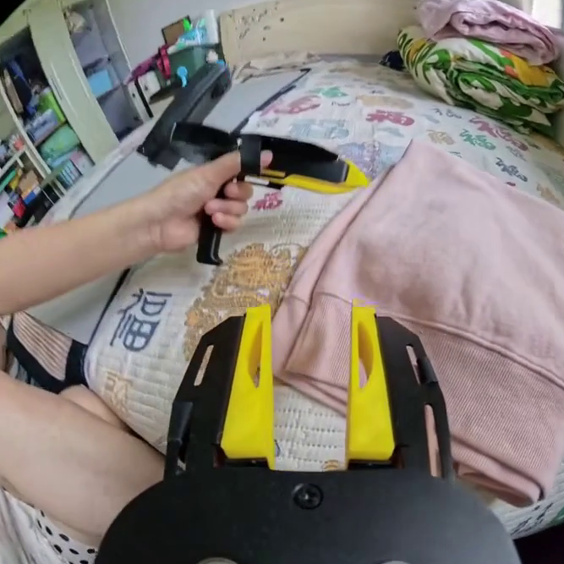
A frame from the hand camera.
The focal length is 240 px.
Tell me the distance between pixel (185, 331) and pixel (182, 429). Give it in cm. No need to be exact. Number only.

27

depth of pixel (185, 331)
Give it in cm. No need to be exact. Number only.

31

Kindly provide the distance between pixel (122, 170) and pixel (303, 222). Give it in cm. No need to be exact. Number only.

79

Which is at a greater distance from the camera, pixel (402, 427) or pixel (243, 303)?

pixel (243, 303)

